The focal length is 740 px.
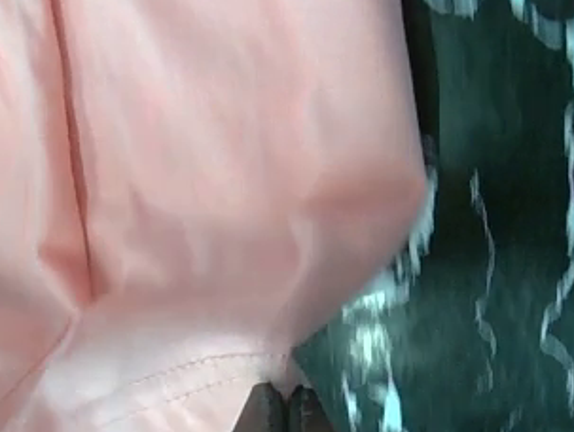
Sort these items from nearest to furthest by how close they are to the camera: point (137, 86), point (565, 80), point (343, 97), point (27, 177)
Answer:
point (565, 80)
point (343, 97)
point (137, 86)
point (27, 177)

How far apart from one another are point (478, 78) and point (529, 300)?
2.29 inches

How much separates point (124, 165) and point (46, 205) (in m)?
0.03

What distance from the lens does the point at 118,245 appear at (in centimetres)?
23.3

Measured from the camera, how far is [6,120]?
0.24 m

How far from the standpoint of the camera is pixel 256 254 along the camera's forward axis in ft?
0.69

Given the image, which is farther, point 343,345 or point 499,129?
point 343,345

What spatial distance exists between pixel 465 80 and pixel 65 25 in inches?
4.62

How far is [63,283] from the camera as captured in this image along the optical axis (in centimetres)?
23.7

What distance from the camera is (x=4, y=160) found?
244 mm

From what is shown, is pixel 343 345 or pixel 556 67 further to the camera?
pixel 343 345

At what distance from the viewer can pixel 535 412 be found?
7.85 inches

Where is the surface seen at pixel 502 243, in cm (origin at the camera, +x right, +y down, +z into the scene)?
(5.6, 0.7, 19.2)

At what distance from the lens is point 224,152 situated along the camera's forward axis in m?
0.21

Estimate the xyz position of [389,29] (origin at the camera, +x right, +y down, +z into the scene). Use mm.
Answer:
(25, -45, 189)

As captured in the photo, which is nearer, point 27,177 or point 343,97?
point 343,97

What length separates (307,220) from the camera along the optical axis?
0.20 meters

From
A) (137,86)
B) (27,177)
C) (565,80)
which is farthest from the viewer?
(27,177)

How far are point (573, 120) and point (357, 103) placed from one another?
0.05 metres

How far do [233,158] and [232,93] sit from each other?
0.02m

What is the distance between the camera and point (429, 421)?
0.705ft

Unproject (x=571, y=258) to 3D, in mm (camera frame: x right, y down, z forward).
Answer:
(71, 11, 185)

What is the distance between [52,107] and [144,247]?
0.168 feet
